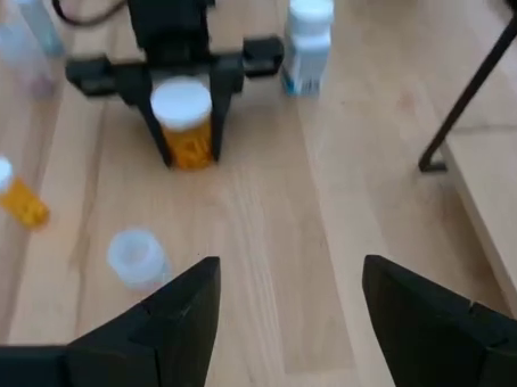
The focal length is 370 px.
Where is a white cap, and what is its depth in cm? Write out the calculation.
Pixel: (181, 96)
Edge pixels: (154, 111), (209, 93)
Size in pixels = √((209 - 154)² + (111 - 93)²) = 58 px
Real size ≈ 4.5 cm
Distance from the camera = focal length · real size / size in pixels = 370 · 4.5 / 58 = 28.7 cm
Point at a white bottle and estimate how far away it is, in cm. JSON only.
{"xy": [308, 40], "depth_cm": 32.9}
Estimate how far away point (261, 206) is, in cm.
30.8
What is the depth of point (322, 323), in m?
0.260
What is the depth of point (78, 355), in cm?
3.7
